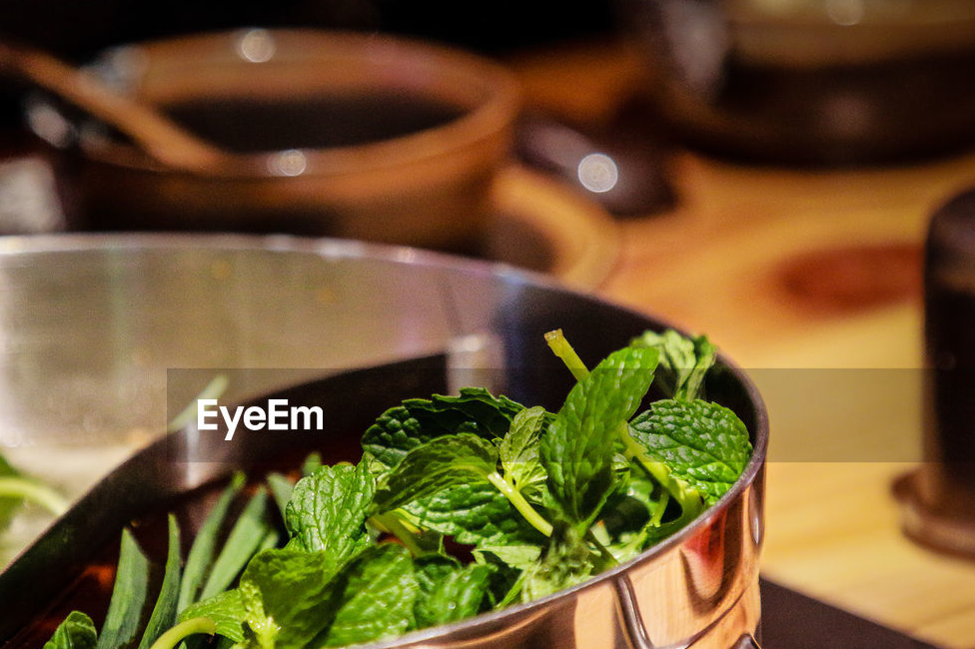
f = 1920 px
> How distant is the spot at pixel (211, 495) from the mint leaf at (594, 430)?
0.121 meters
> Checking: how far is the mint leaf at (594, 430) from my camera right now?
0.401 meters
> Tell which is farther away: the spot at pixel (231, 379) or the spot at pixel (211, 495).
The spot at pixel (231, 379)
> How far away does the spot at pixel (179, 646) sit from the point where this was shot?
0.405 meters
> Say the depth of the spot at pixel (256, 358).
0.573 meters
> Please compute the straight-line distance between the spot at pixel (256, 358) and the spot at pixel (231, 379).
0.011 meters
